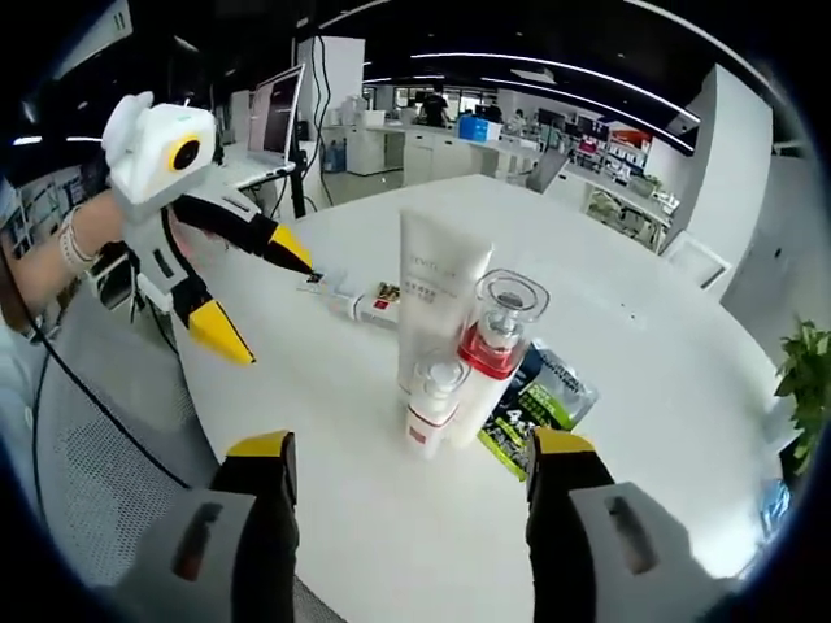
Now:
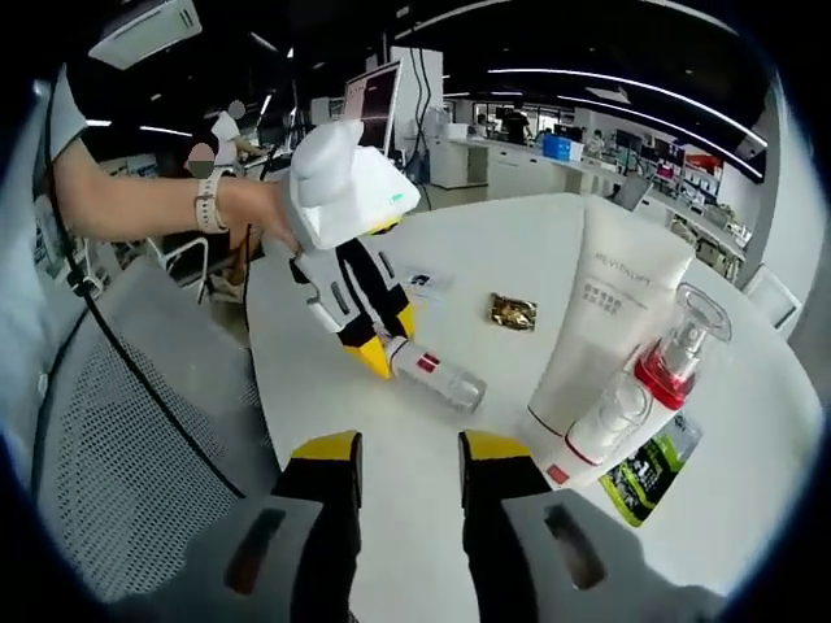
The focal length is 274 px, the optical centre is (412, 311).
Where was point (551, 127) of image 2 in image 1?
[472, 108]
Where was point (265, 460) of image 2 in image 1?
[202, 452]
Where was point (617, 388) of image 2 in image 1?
[433, 365]
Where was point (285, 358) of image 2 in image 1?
[206, 364]
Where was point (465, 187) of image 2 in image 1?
[382, 172]
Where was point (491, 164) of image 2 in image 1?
[407, 148]
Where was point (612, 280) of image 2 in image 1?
[425, 276]
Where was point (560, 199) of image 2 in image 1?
[463, 183]
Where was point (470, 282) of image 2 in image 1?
[361, 275]
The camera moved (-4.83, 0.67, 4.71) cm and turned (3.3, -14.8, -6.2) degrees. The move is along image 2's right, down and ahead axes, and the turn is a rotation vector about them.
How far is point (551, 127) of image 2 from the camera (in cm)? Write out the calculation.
Same point in image 1: (472, 108)
Lens distortion: too large to triangulate
Estimated depth ≈ 398.6 cm
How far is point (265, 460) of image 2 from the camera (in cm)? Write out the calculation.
Same point in image 1: (202, 452)
Lens distortion: too large to triangulate
Estimated depth ≈ 18.6 cm
